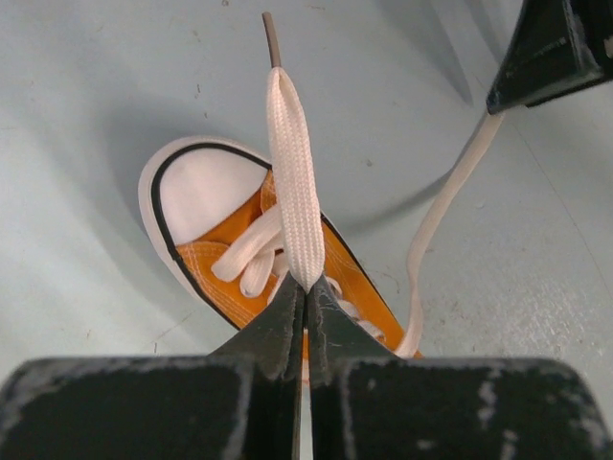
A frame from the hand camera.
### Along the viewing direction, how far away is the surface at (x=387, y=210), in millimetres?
287 mm

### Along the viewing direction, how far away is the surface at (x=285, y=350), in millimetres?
80 mm

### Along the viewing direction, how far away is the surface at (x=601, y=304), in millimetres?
344 mm

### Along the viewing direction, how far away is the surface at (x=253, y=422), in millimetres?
38 mm

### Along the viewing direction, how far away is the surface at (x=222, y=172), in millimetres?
214 mm

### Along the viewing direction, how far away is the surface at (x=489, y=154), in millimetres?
310 mm

